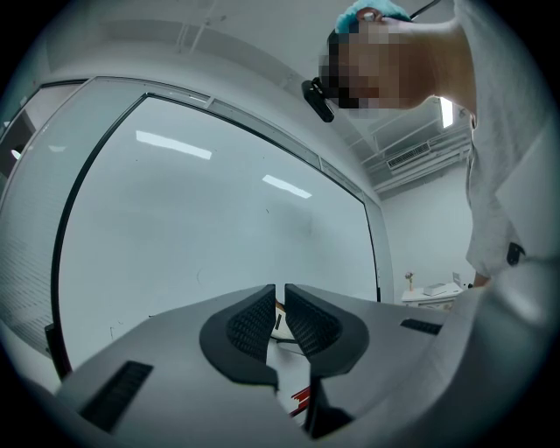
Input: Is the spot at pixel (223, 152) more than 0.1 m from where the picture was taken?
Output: Yes.
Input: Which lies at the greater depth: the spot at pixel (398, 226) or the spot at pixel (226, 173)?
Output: The spot at pixel (398, 226).
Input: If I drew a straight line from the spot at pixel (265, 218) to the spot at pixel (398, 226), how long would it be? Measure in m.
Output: Roughly 2.898 m.
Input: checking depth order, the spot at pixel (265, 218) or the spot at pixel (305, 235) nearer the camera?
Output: The spot at pixel (265, 218).
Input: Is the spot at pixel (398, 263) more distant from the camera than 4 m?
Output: No.
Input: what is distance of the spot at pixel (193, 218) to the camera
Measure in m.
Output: Roughly 0.215 m.
